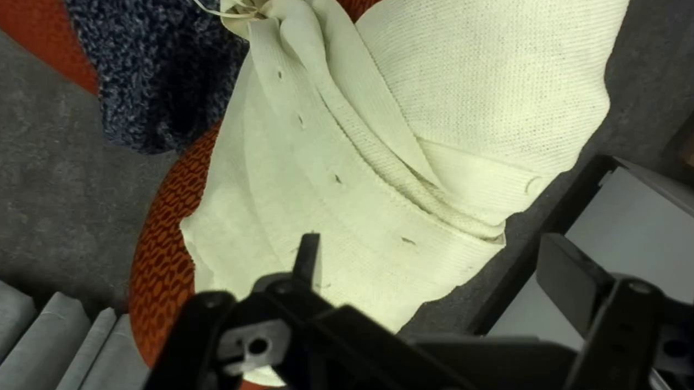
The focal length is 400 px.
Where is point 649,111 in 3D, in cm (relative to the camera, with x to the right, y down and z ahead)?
(96.7, -26.9, 128.5)

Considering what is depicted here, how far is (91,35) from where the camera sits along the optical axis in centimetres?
53.2

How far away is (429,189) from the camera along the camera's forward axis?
8.60 inches

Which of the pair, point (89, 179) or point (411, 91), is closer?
point (411, 91)

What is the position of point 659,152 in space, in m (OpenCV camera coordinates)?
(1.054, -0.143, 1.353)

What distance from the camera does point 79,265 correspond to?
1.469m

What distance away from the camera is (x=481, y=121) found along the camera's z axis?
197mm

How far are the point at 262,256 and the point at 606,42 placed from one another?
220 mm

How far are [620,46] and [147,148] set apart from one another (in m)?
1.306

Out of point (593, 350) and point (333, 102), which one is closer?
point (593, 350)

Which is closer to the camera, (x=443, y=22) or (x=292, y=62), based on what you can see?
(x=443, y=22)

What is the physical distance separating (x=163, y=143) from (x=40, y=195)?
3.390 feet

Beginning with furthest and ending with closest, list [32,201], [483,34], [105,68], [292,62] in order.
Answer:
[32,201] > [105,68] > [292,62] > [483,34]

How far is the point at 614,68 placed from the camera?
4.002 ft

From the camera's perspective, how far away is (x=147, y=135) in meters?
0.554

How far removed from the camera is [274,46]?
289 millimetres

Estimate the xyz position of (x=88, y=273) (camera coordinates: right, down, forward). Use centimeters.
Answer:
(-95.1, 28.9, 148.7)

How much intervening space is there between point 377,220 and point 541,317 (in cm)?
146.3

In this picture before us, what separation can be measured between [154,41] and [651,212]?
1282 mm

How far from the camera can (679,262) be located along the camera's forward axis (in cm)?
101.3

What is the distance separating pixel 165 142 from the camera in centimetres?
58.9

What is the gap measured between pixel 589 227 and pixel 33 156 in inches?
70.61

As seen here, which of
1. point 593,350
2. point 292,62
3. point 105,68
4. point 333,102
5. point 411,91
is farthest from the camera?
point 105,68
